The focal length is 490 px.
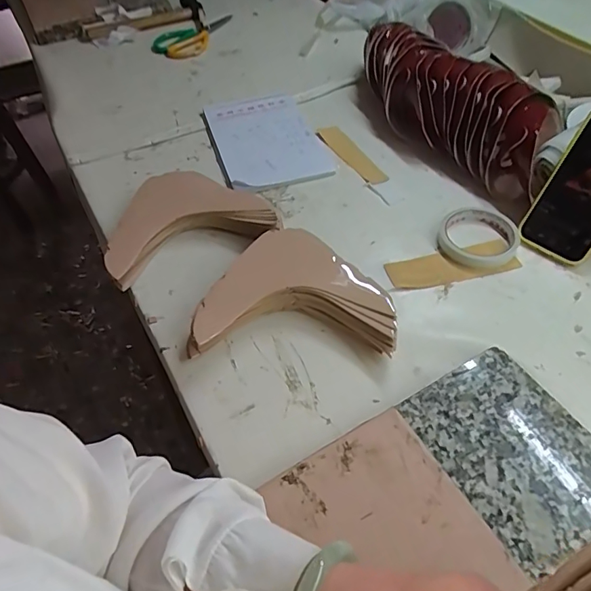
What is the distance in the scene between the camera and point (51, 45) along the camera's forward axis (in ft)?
3.378

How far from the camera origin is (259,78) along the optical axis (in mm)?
947

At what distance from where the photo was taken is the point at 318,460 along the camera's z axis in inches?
15.73

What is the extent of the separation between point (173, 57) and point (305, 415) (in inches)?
29.82

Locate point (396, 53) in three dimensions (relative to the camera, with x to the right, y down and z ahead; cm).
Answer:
(14.3, -34.3, 68.8)

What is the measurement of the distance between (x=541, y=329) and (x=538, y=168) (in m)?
0.216

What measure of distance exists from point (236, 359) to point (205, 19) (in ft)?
2.372

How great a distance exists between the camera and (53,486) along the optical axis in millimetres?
274

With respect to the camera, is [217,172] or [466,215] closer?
[466,215]

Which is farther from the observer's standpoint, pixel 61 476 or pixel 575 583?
pixel 61 476

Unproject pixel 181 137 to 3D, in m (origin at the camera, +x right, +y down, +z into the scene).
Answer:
(-0.177, -0.244, 0.753)

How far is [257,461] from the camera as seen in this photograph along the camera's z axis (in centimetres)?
41.9

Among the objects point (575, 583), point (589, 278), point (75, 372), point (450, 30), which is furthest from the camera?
point (75, 372)

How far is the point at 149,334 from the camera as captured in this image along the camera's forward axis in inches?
20.94

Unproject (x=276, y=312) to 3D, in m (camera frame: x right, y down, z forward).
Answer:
(-0.020, 0.018, 0.524)

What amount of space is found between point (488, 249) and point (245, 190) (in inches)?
12.33

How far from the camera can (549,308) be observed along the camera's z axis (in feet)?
1.699

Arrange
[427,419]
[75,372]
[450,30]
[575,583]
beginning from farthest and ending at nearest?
[75,372] > [450,30] > [427,419] > [575,583]

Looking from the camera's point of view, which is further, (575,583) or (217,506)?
(217,506)

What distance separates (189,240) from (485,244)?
360mm

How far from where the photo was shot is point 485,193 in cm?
62.9

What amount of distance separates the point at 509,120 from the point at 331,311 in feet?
1.112

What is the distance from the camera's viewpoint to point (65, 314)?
4.814ft
